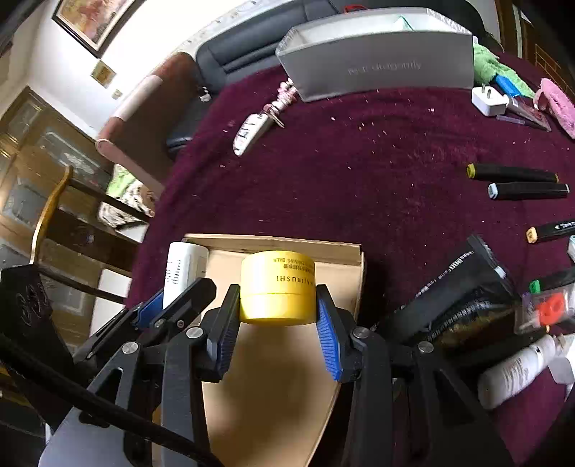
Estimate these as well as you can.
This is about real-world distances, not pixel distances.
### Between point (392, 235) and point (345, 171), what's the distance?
approximately 3.5 in

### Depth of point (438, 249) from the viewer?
approximately 5.9 in

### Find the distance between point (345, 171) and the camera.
approximately 8.8 in

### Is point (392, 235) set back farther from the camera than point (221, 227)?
nope

